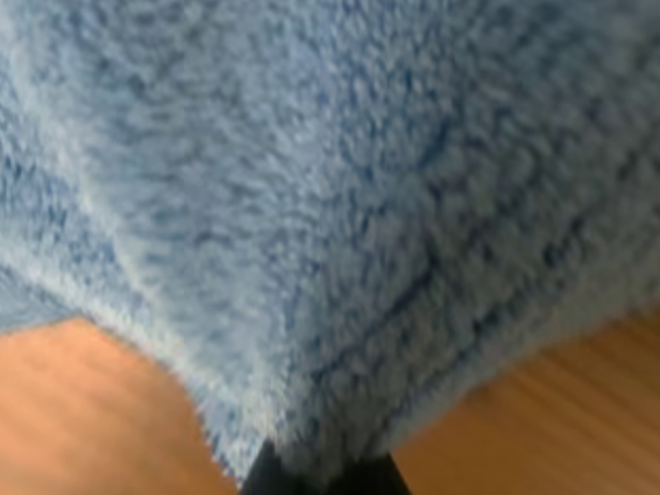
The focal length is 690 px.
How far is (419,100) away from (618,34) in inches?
1.22

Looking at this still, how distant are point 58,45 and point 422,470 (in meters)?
0.109

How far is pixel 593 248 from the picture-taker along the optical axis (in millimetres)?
118

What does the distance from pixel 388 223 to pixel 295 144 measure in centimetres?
2.0

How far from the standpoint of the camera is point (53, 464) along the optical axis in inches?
6.37

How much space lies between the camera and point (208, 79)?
0.111 meters

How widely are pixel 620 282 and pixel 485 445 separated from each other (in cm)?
4.4

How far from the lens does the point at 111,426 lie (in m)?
0.153

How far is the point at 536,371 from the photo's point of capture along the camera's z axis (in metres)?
0.131

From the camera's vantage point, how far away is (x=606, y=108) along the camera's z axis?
0.107 metres

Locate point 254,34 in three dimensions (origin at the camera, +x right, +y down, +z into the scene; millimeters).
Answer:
(-12, -34, 108)

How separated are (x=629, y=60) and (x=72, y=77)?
0.088m

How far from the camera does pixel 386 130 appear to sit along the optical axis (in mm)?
111

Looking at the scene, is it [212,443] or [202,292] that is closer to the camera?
[202,292]

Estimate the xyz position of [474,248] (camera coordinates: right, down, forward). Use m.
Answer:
(0.025, 0.000, 0.119)

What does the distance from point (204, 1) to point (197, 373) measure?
0.071 meters

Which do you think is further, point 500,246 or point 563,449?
point 563,449

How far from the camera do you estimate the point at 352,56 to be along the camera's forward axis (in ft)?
0.352

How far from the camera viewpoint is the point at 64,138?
11.6 cm

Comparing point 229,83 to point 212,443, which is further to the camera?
point 212,443

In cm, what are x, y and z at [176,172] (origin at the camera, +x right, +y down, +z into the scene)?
(-2.6, -1.3, 11.7)
